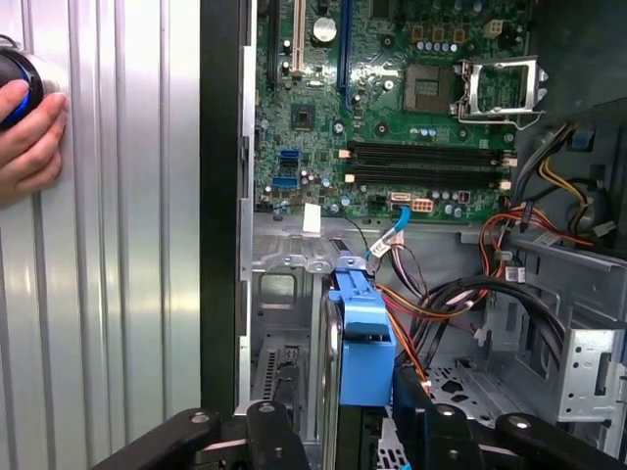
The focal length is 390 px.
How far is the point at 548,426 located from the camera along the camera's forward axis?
0.10 meters

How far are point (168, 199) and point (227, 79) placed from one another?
0.692ft

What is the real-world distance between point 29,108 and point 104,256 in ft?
0.47

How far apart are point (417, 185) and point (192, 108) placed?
8.74 inches

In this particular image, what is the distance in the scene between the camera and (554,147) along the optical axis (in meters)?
0.34

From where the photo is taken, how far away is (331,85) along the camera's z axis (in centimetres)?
34.6

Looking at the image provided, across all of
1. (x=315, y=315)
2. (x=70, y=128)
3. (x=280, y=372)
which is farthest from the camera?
(x=70, y=128)

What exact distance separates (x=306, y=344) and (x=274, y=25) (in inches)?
11.75

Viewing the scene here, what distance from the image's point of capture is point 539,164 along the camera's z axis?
0.35 meters

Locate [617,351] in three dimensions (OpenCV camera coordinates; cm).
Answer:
(18.7, 6.8, 23.6)

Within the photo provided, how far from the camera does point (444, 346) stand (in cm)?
40.6

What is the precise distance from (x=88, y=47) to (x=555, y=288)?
0.45 m

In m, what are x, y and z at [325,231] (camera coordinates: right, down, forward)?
(0.012, -0.008, 0.373)

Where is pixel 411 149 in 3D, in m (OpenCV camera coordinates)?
(0.090, -0.083, 0.353)

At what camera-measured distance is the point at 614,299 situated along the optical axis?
0.24 m

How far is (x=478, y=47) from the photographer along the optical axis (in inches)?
13.57

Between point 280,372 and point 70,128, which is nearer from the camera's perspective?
point 280,372

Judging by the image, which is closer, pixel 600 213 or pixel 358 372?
pixel 358 372

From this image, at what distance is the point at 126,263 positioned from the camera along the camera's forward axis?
0.38m

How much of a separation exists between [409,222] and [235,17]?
9.80 inches

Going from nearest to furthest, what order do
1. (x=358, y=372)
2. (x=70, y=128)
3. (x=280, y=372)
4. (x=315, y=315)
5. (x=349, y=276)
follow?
1. (x=358, y=372)
2. (x=349, y=276)
3. (x=315, y=315)
4. (x=280, y=372)
5. (x=70, y=128)

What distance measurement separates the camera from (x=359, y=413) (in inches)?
6.17

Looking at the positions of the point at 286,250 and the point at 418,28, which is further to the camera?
the point at 418,28
